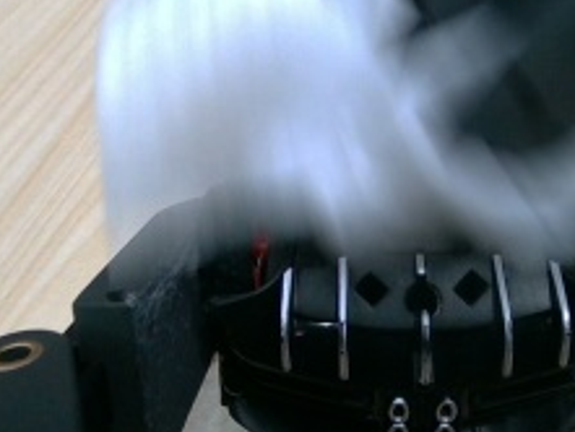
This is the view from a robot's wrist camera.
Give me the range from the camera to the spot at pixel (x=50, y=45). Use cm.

~19.0 cm

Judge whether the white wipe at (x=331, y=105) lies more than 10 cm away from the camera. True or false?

False

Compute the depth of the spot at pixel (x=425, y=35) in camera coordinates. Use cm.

~6.3 cm

